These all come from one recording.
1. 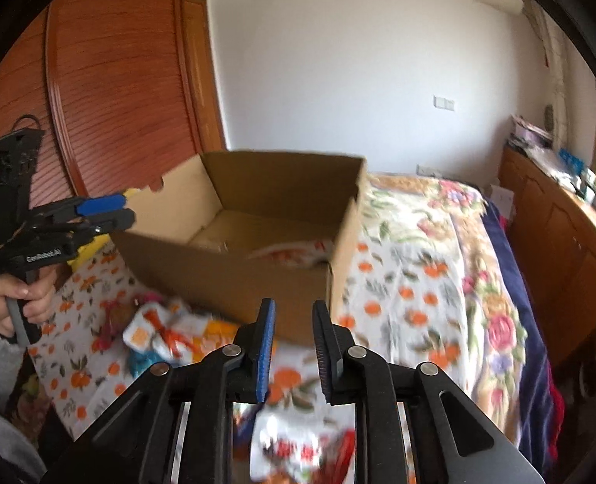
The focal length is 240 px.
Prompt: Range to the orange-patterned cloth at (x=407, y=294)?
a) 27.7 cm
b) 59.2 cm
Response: a)

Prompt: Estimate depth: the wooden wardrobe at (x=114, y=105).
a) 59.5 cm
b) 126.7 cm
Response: a)

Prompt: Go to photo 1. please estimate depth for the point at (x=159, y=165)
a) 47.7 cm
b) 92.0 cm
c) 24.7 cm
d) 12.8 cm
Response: b)

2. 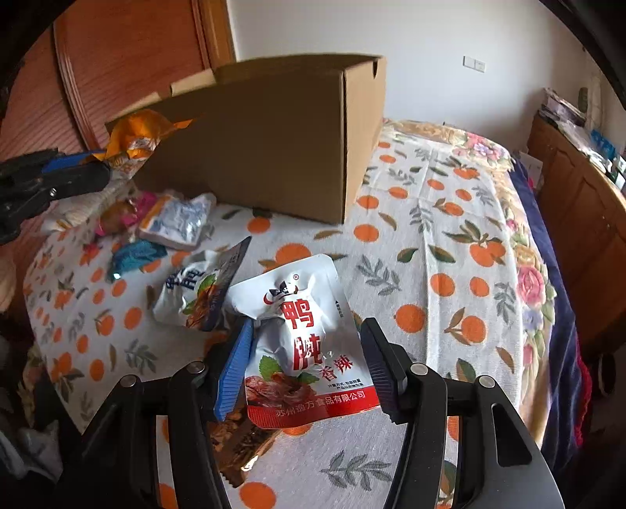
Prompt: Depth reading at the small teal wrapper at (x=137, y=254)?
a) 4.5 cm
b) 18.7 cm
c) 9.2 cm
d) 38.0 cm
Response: b)

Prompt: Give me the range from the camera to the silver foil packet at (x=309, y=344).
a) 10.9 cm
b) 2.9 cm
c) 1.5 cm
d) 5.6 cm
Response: a)

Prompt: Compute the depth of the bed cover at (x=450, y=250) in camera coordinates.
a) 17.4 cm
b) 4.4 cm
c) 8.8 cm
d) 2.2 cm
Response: a)

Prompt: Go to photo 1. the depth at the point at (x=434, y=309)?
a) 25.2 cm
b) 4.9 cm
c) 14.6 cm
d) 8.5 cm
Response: a)

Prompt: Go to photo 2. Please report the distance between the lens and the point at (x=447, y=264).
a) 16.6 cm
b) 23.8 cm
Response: a)

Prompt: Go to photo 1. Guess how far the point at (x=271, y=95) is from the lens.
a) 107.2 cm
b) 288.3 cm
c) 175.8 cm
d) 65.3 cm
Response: c)

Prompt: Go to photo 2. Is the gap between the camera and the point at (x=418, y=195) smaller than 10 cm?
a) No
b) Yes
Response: a)

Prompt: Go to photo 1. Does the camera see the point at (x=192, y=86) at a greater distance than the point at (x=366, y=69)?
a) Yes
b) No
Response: b)

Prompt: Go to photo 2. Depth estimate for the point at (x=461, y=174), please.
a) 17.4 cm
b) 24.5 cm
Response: b)

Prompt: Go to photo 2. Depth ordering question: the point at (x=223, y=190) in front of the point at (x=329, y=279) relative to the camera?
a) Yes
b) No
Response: b)

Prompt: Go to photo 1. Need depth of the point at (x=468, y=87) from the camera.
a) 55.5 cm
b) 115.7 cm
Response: b)

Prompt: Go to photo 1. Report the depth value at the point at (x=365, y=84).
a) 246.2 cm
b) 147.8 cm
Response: b)

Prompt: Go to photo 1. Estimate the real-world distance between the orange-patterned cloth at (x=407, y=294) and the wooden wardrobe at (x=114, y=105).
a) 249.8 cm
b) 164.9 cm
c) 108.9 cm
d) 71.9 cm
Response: c)

